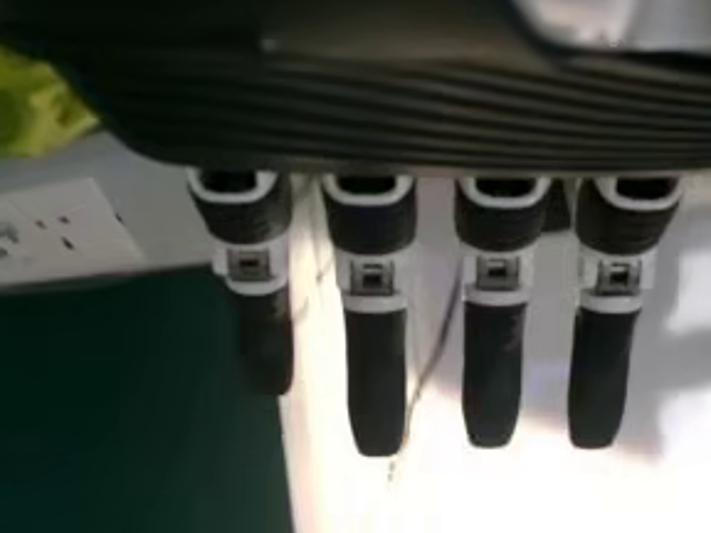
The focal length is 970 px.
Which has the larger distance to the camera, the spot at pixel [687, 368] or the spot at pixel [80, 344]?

spot at pixel [80, 344]

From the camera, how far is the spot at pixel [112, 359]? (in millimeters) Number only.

694

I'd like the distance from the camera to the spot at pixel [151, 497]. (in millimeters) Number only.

689

